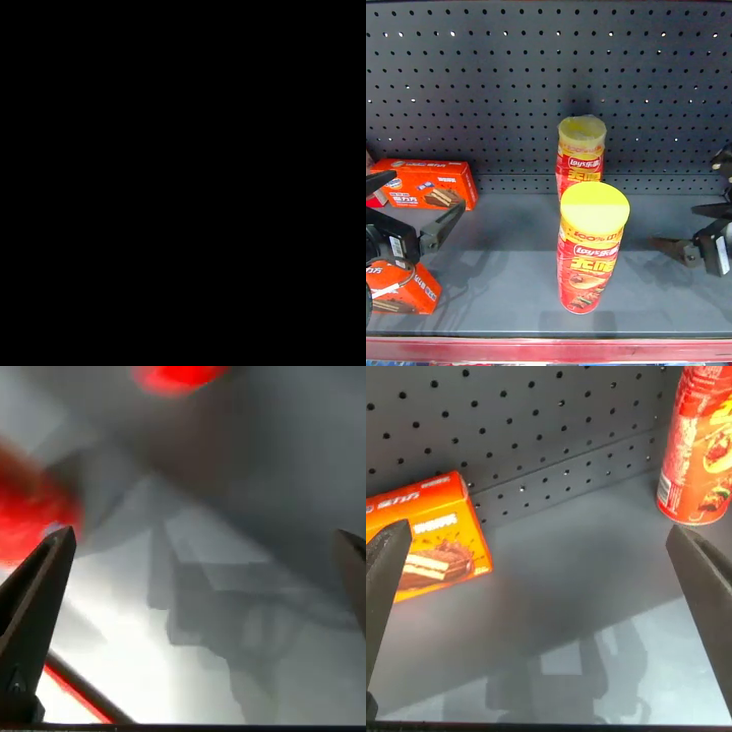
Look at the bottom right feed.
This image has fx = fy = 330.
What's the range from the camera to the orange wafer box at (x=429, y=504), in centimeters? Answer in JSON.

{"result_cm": 26.0}

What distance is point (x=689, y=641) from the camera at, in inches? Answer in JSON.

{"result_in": 11.7}

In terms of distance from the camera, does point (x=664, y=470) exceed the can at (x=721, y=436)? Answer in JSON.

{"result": true}

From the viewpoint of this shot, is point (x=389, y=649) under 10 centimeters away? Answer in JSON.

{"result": false}

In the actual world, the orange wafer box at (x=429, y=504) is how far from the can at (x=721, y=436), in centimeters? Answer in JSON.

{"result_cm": 24.3}

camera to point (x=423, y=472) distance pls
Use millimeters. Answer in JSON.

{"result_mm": 288}

